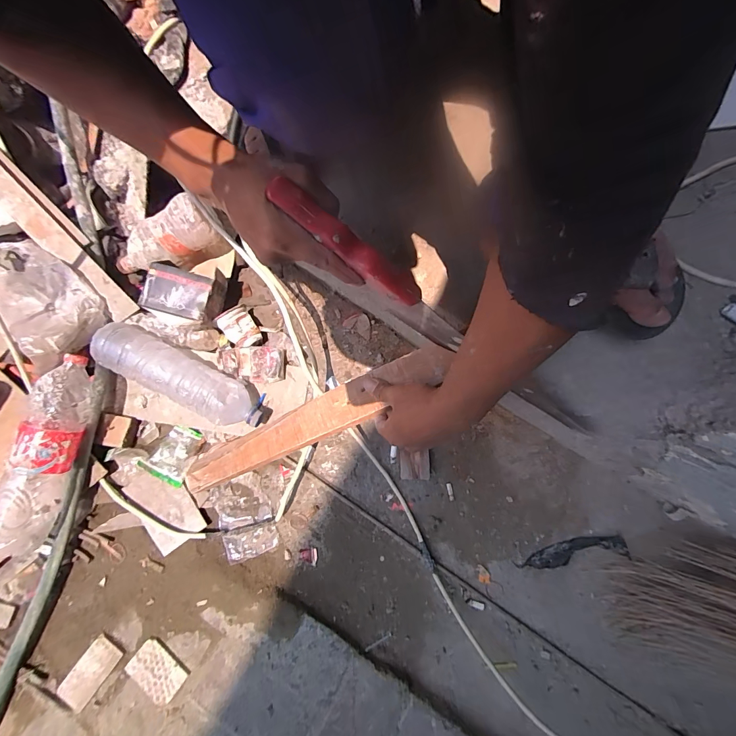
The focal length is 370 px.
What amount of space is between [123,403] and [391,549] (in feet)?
1.89

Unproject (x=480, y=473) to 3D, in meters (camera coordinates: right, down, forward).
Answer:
(0.215, 0.201, 0.699)

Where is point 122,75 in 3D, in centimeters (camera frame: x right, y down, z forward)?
(-19.4, -23.0, 29.0)

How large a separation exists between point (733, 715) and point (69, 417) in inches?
47.03

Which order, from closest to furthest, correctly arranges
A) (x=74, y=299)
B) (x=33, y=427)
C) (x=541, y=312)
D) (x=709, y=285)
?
(x=541, y=312) → (x=709, y=285) → (x=33, y=427) → (x=74, y=299)

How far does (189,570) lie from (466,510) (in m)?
0.52

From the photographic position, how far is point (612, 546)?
2.166ft

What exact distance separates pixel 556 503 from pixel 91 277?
0.94 meters

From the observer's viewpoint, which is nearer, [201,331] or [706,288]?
[706,288]

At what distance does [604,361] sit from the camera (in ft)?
1.52

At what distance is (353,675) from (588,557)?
45.6cm

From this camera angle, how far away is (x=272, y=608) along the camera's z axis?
0.63 metres

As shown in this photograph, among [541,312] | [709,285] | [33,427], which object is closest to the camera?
[541,312]

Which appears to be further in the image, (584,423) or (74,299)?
(74,299)

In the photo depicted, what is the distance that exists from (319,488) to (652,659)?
0.64m

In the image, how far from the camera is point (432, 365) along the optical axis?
1.541ft

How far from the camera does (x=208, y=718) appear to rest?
0.61 m

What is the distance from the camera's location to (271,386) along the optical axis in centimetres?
72.4

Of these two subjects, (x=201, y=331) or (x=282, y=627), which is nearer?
(x=282, y=627)

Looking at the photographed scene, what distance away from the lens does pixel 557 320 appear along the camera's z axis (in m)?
0.23

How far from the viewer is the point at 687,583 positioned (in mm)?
537

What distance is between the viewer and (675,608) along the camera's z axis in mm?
545

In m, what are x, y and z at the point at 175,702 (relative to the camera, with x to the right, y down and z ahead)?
(-0.320, 0.557, 0.612)
